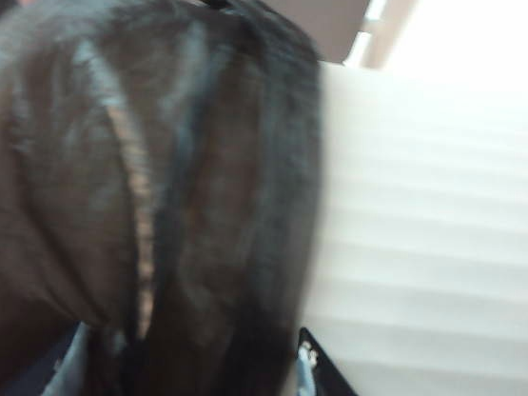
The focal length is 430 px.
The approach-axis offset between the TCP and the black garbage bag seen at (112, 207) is 1.5 centimeters.
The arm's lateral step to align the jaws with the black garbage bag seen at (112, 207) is 1.8 centimeters to the left.
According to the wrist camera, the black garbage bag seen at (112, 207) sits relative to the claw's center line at 2.3 centimeters up.
